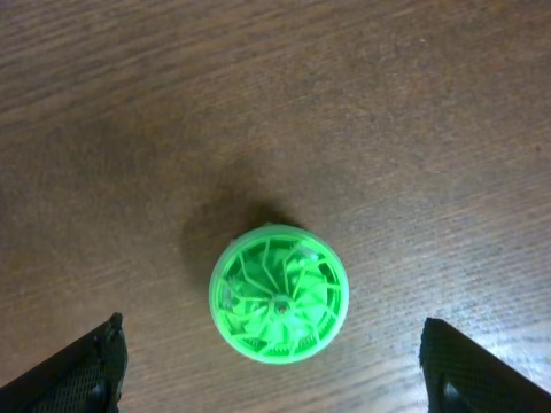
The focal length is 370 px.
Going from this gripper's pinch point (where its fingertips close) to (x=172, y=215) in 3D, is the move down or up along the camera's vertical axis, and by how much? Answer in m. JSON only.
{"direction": "up", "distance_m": 0.031}

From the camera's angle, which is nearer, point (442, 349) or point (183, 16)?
point (442, 349)

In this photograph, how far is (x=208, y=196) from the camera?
15.7 centimetres

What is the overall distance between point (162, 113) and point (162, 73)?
16 mm

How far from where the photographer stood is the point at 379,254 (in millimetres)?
163

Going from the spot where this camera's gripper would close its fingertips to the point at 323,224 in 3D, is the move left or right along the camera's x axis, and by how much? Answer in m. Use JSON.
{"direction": "right", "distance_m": 0.023}

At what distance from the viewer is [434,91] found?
15.9cm

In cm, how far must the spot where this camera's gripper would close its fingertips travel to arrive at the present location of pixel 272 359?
5.0

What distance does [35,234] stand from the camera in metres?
0.154

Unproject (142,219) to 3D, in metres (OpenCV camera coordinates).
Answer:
(-0.056, 0.006, 0.156)

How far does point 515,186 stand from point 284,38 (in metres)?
0.119

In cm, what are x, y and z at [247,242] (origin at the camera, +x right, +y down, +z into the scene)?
(-1.0, 1.3, 13.6)

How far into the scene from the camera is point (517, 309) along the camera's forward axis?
0.553 feet

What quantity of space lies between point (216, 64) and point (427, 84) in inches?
3.51

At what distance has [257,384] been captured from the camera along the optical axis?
0.164 metres

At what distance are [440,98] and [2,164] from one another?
7.35 inches

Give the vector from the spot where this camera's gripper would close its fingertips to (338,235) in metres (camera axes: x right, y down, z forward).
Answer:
(0.030, -0.022, 0.067)

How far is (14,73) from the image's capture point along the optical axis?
0.149 metres

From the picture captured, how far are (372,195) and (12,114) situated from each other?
0.155 m

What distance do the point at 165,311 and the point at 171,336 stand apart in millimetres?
12

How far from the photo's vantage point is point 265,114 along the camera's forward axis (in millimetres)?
156

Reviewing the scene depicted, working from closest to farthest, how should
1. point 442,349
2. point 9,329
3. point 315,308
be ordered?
point 442,349
point 315,308
point 9,329

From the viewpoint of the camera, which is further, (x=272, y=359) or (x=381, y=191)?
(x=381, y=191)

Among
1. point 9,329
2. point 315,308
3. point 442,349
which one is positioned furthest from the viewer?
point 9,329

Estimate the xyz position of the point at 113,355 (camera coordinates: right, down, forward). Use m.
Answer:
(-0.039, 0.035, 0.087)

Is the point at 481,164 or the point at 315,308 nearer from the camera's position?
the point at 315,308

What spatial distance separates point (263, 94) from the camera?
0.509 ft
